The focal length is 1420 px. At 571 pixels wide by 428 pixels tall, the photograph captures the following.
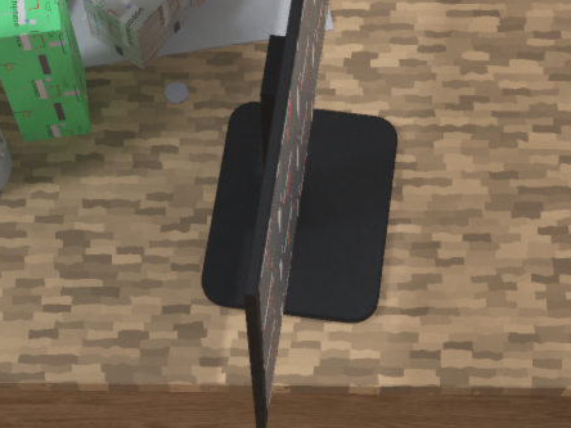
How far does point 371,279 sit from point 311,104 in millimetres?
195

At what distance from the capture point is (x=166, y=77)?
4.750ft

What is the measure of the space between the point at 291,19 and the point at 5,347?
0.520 meters

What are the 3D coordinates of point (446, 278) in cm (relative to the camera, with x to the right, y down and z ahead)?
(15.4, 6.1, 135.6)

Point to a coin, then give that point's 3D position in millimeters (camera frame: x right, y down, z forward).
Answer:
(176,93), at (-111, -123, 1438)

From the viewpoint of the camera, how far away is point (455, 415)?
6.687 feet

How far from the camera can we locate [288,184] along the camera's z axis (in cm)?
106.4

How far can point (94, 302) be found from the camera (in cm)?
134.9

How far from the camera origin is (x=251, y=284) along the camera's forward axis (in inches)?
35.03

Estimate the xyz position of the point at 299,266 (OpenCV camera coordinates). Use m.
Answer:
(0.013, 0.050, 1.352)

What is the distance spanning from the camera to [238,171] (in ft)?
4.569

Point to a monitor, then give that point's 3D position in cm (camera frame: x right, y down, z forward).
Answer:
(331,184), at (4.5, -2.9, 138.6)

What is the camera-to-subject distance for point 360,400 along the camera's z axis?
2.048 meters

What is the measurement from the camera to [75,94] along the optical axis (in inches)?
53.03
